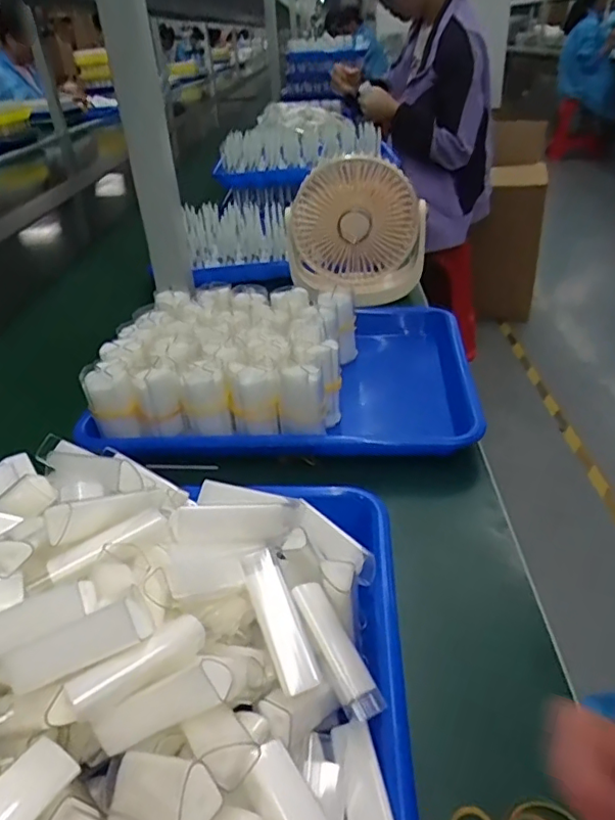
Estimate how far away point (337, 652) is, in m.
0.27
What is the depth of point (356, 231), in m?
0.67
